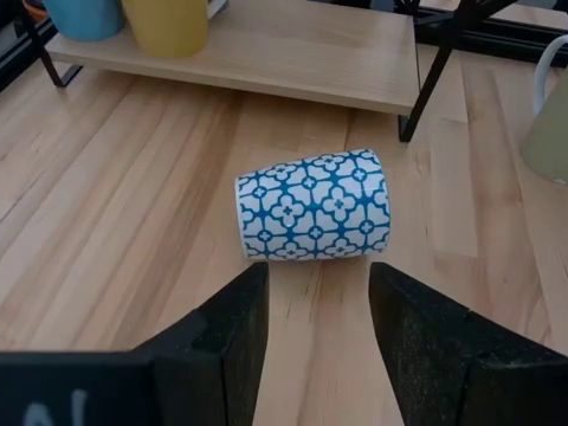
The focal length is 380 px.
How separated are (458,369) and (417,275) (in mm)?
273

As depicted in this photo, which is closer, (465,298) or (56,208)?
(465,298)

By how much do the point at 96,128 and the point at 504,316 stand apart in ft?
1.393

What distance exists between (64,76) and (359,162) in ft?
1.235

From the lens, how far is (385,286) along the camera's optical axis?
0.298 ft

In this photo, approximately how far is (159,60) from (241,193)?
0.224 metres

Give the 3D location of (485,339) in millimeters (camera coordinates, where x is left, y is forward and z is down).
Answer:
(-34, 63, 21)

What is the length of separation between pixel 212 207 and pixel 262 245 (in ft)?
0.310

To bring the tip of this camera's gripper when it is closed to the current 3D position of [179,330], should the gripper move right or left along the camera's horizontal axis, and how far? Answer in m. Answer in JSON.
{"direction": "left", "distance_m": 0.030}

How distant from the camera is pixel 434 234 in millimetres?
346

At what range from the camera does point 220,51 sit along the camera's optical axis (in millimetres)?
427

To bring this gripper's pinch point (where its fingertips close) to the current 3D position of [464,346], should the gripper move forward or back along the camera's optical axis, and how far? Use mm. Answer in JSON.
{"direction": "back", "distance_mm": 48}

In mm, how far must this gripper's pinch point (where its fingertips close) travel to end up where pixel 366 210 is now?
163

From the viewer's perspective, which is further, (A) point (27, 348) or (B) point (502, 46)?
(B) point (502, 46)

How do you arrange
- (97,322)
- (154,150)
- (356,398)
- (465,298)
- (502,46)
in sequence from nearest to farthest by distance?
(356,398), (97,322), (465,298), (154,150), (502,46)

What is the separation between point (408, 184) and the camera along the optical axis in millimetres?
383

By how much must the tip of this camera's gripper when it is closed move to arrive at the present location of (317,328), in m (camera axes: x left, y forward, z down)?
(-0.013, 0.178, 0.067)

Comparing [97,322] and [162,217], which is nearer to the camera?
[97,322]

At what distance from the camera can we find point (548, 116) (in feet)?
1.227

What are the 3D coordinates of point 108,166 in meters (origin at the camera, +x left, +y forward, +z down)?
(0.170, 0.374, -0.045)

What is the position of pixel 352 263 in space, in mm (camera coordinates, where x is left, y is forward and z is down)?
(-58, 324, 43)

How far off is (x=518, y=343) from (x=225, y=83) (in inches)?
15.20

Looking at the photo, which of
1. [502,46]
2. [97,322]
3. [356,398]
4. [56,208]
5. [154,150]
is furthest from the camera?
[502,46]

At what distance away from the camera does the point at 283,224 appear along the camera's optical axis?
267 mm

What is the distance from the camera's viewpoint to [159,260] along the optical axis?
1.031 feet

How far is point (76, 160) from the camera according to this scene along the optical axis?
37.7cm

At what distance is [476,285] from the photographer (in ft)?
1.039
